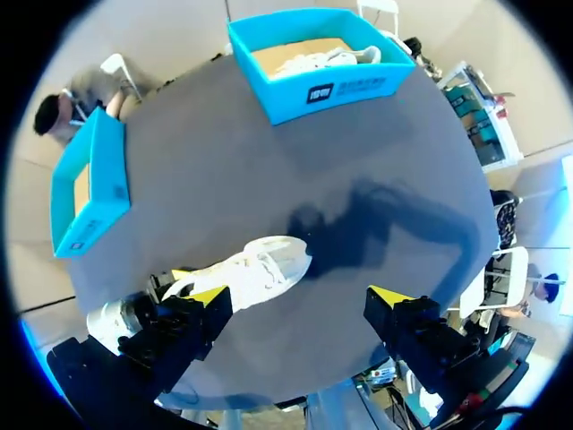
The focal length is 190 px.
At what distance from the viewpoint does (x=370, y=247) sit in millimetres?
378

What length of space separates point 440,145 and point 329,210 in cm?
42.2

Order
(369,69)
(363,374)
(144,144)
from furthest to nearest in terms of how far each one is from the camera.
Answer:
(363,374) > (144,144) > (369,69)

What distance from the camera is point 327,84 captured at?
0.291 m

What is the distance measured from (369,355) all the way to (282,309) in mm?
264

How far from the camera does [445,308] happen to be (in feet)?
1.273

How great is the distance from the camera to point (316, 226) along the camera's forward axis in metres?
0.371

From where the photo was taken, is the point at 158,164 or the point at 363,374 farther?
the point at 363,374

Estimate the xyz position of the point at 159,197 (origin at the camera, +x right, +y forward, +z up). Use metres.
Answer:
(-0.319, 0.345, 0.052)

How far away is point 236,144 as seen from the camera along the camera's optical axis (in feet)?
1.201

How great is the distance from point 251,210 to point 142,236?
287mm

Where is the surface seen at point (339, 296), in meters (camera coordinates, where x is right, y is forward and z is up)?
(0.085, 0.367, -0.159)

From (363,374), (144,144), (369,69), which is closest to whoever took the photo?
(369,69)

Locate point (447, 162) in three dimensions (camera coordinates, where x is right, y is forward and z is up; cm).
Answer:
(44.1, 41.4, 17.2)

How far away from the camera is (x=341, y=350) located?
0.359 m

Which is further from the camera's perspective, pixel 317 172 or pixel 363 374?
pixel 363 374

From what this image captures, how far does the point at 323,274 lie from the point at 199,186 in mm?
317

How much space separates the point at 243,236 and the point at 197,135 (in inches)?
10.31

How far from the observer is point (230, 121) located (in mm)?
368

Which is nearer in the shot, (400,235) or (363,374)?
(400,235)

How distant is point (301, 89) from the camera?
28.1 centimetres

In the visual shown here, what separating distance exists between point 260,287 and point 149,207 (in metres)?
0.328

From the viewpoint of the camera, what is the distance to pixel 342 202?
378 millimetres
